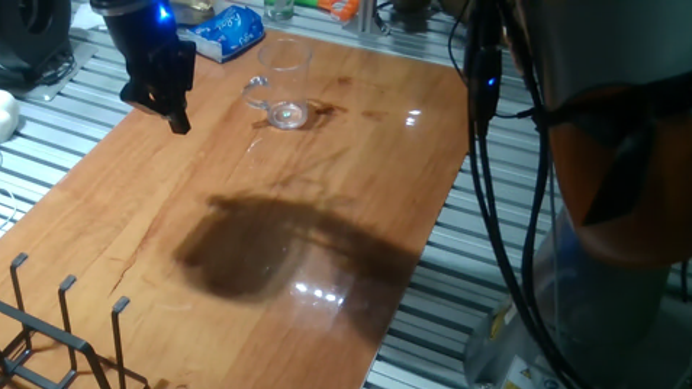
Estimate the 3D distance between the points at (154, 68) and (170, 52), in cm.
2.8
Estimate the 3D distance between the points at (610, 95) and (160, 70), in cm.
47.4
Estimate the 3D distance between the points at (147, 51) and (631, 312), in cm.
57.3
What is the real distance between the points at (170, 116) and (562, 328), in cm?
50.1
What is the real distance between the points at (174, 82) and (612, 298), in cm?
53.4
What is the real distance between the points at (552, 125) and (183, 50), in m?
0.46
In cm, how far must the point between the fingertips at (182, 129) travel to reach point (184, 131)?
1.4
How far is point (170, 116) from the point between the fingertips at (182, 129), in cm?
3.6
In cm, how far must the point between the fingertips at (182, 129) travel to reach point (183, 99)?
4.4
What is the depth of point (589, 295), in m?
0.66
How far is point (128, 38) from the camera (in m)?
0.72
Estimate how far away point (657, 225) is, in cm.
48.6
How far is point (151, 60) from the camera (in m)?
0.76
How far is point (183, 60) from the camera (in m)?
0.81
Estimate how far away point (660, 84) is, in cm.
45.9
